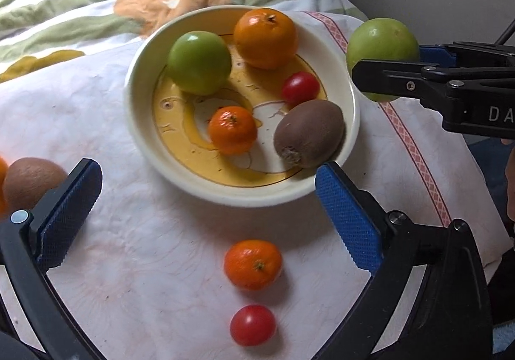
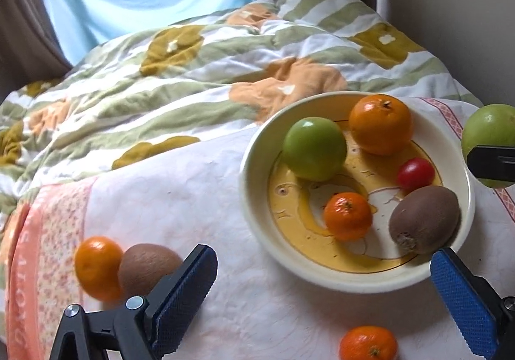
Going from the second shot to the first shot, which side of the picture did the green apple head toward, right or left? Left
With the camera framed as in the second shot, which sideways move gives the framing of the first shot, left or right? Right
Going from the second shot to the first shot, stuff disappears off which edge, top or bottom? Top
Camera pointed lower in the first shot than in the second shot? Yes
